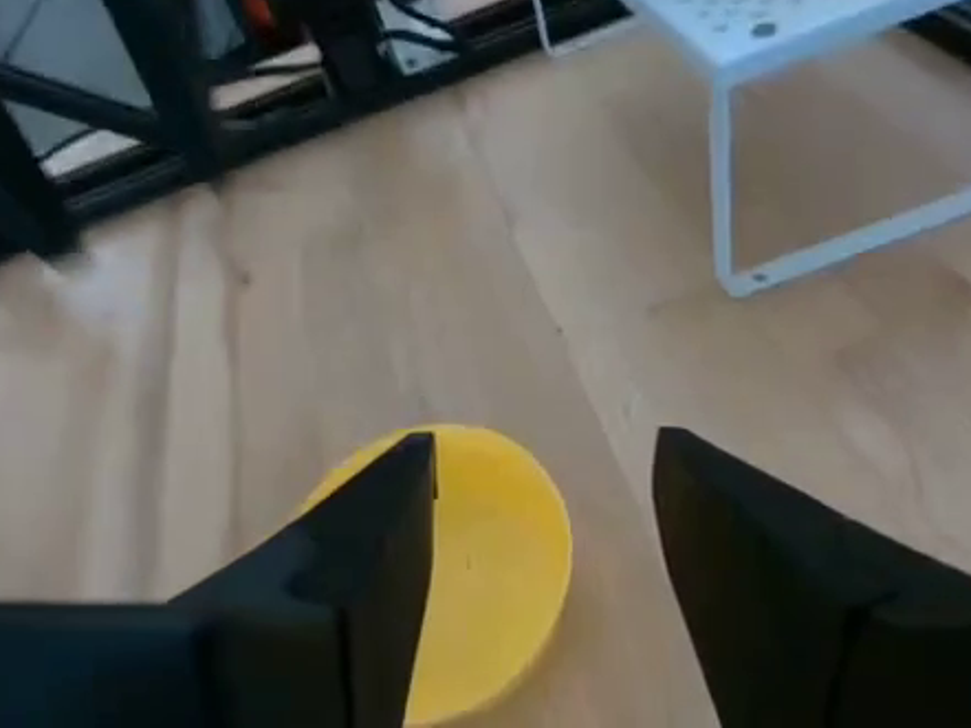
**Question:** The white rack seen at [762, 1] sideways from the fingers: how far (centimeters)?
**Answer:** 10.9 centimeters right

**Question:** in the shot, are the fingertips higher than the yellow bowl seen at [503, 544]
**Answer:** yes

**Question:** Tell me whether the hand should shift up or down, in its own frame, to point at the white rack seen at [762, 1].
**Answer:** up

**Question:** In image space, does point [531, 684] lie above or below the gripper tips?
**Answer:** below

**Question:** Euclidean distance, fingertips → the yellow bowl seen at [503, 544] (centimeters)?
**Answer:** 21.7 centimeters

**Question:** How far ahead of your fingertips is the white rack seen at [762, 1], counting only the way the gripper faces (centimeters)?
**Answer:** 22.6 centimeters

